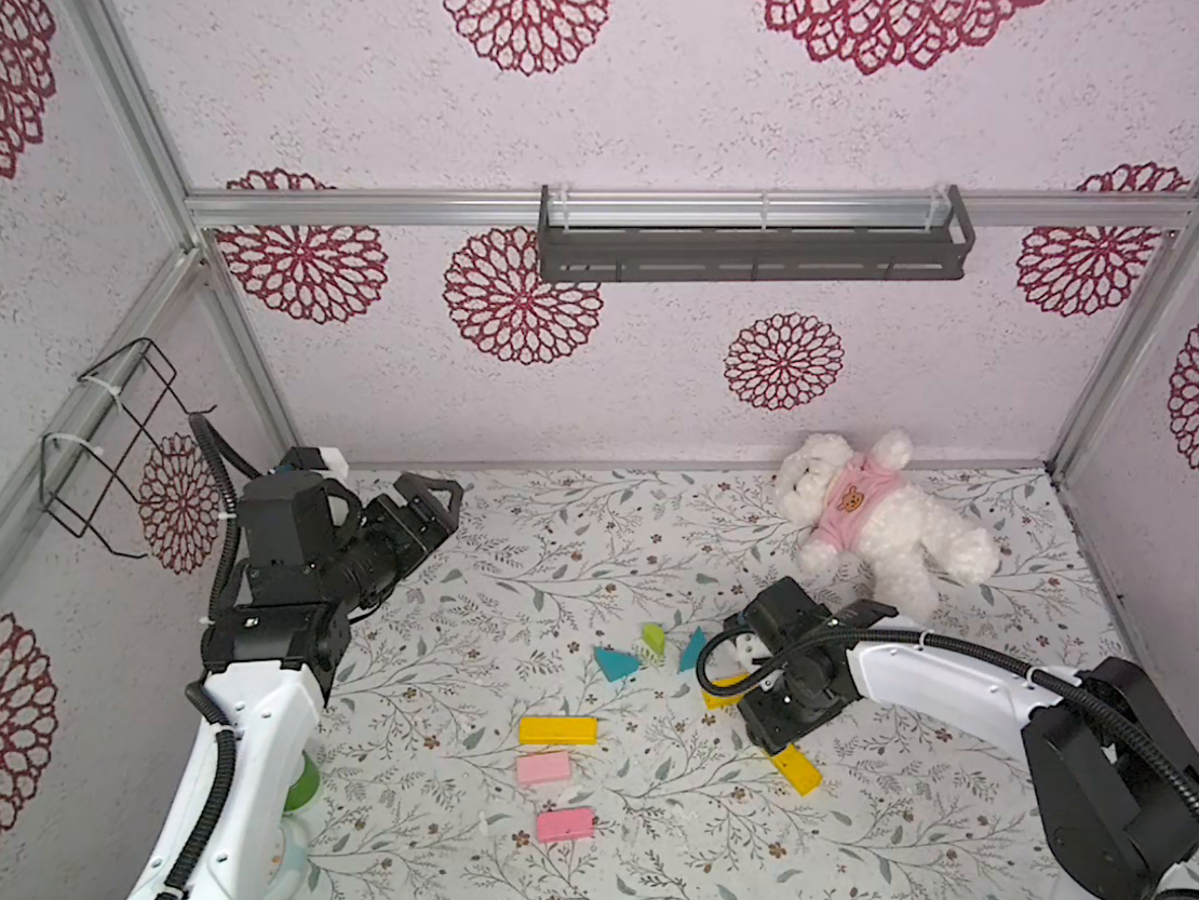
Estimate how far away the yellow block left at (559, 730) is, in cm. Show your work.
Endpoints: (516, 730), (602, 730)
Actual span ≈ 10.1 cm
Apparent span = 602 - 516 = 86 px
Focal length ≈ 800 px
Depth = focal length * actual span / apparent span = 800 * 10.1 / 86 = 94.0 cm
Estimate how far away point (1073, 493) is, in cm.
126.8
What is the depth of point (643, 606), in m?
1.07
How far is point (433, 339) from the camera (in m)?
1.10
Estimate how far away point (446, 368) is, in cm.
114.2
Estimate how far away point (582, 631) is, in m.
1.05
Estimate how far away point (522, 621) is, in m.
1.06
